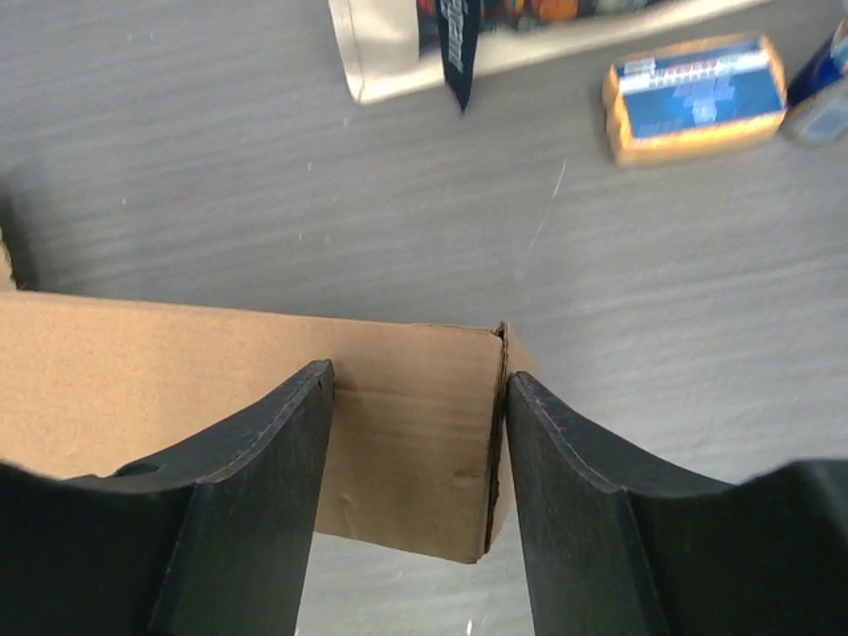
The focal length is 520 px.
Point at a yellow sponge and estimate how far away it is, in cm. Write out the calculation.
Location: (705, 96)
Opposite edges: (608, 115), (784, 80)
Apparent size = sqrt((784 - 608)^2 + (115 - 80)^2) = 179 px
Real size ≈ 11.7 cm
Distance = focal length * real size / apparent size = 520 * 11.7 / 179 = 34.0 cm
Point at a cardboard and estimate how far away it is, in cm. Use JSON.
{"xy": [110, 380], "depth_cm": 16.7}
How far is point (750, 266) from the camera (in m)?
0.354
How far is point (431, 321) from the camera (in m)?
0.368
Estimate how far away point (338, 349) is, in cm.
15.0
